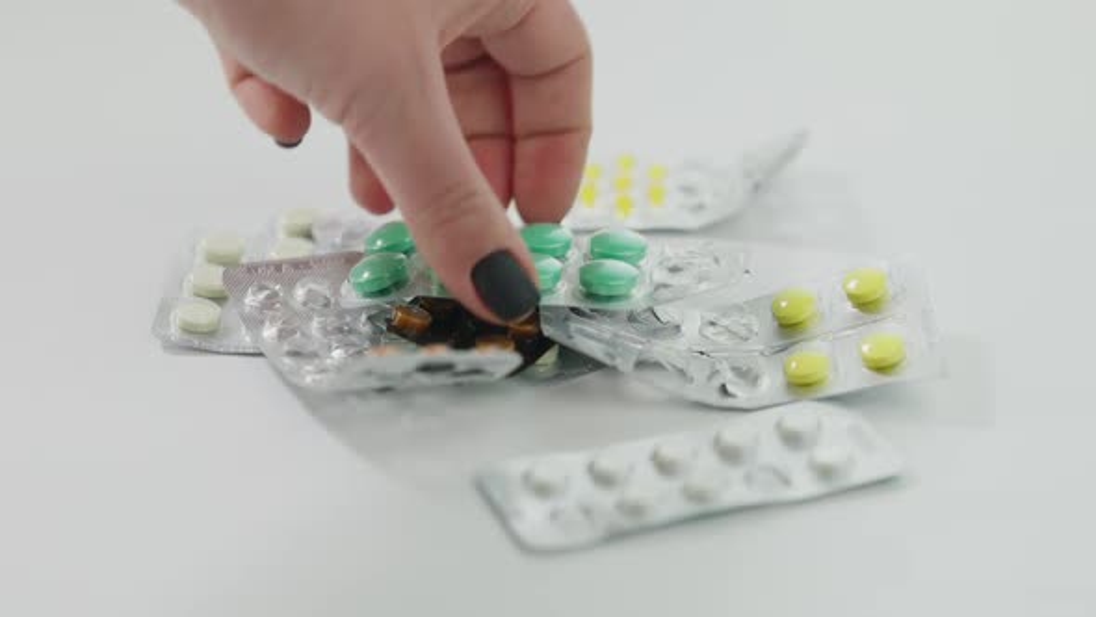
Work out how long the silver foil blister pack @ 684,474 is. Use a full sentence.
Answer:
The span of the silver foil blister pack @ 684,474 along its longest direction is 90mm.
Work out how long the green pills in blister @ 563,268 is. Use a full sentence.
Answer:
The span of the green pills in blister @ 563,268 along its longest direction is 95mm.
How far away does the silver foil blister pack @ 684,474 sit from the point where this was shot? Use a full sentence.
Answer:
From the viewpoint of this photo, the silver foil blister pack @ 684,474 is 558mm away.
